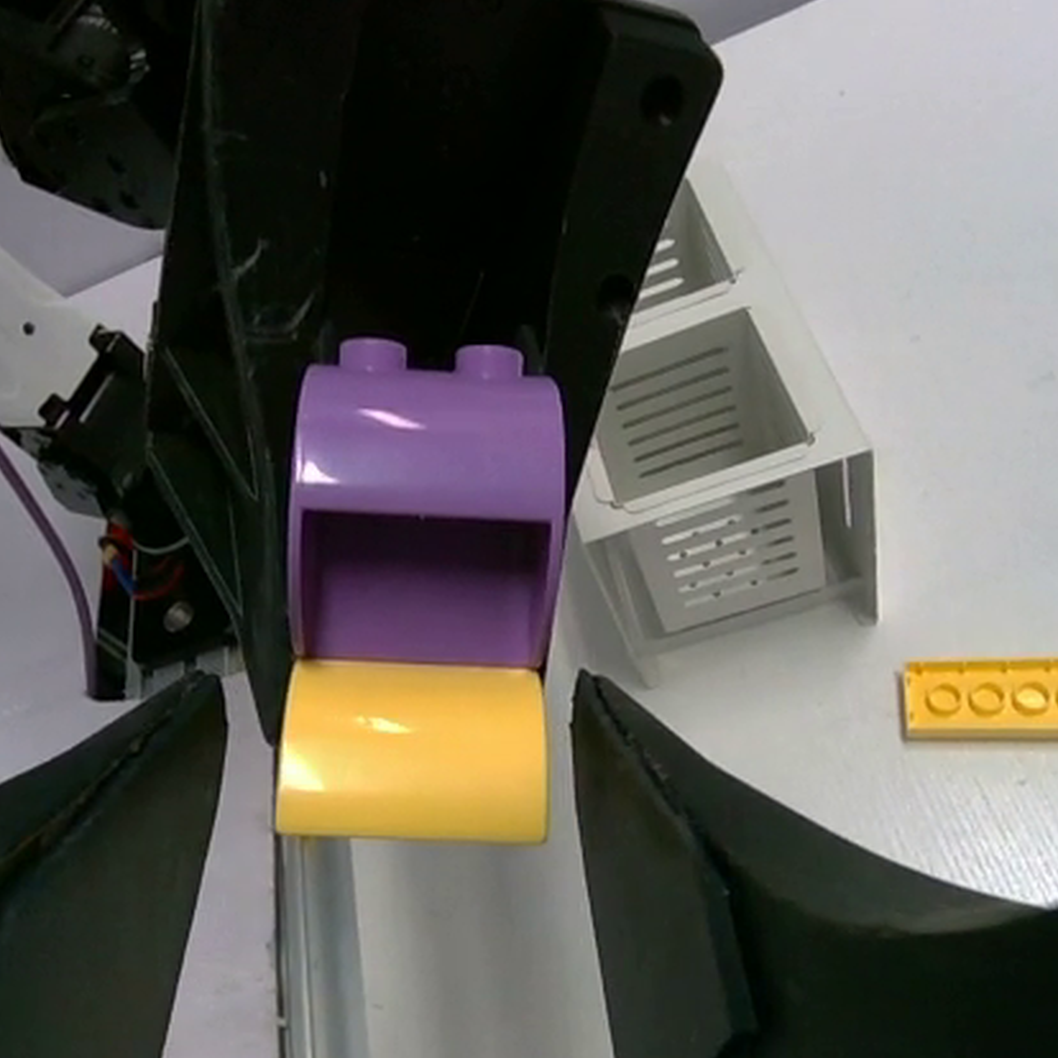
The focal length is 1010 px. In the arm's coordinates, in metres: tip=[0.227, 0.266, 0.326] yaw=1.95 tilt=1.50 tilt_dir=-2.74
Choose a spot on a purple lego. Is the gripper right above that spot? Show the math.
Purple lego: at (425, 558)
Where the gripper would land: (397, 696)
Offset right in the image ~ 0.014 m
Offset up in the image ~ 0.004 m
Image right, in the arm's axes = (cos(yaw), sin(yaw)) = (cos(1.95), sin(1.95)) = (-0.370, 0.929)
Image up, in the arm's axes = (-sin(yaw), cos(yaw)) = (-0.929, -0.370)
Move = offset right * image right + offset up * image up = 0.014 * (-0.370, 0.929) + 0.004 * (-0.929, -0.370) = (-0.009, 0.012) m
Goal = tip + move = (0.227, 0.266) + (-0.009, 0.012) = (0.218, 0.278) m
Distance to move = sqrt((-0.009)**2 + 0.012**2) = 0.015 m
Lined up (within 0.02 m)? 0.015 < 0.02, so yes
